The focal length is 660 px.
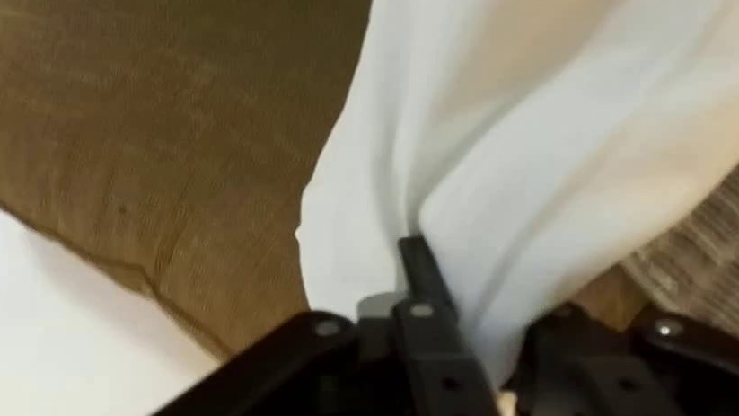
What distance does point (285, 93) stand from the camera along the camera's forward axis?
0.500 metres

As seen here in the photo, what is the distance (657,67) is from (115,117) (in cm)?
49.5

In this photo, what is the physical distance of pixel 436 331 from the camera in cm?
12.0

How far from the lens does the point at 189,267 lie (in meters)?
0.518

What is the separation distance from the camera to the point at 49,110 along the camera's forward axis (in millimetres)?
567

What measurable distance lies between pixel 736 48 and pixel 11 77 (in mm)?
611

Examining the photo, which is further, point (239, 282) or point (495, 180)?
point (239, 282)

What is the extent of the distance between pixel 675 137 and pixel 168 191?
0.448 metres

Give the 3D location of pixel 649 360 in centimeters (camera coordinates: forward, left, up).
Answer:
(12.0, -4.9, -2.7)

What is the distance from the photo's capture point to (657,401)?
9.6 centimetres

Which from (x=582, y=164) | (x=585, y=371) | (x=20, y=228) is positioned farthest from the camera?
(x=20, y=228)

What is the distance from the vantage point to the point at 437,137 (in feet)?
0.485

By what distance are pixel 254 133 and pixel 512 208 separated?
383 mm

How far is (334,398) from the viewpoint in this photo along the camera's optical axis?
0.119 metres

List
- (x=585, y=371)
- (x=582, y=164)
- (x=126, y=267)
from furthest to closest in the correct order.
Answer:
(x=126, y=267)
(x=582, y=164)
(x=585, y=371)

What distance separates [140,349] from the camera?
70.9cm

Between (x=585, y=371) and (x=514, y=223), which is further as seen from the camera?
(x=514, y=223)

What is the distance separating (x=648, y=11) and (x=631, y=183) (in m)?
0.034

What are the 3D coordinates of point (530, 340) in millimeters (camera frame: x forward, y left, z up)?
(124, -30, -25)

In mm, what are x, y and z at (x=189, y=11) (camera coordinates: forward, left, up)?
(545, 152, 165)

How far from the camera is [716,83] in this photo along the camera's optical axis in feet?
0.421

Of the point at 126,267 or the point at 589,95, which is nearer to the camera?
the point at 589,95

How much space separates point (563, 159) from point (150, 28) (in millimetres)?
494
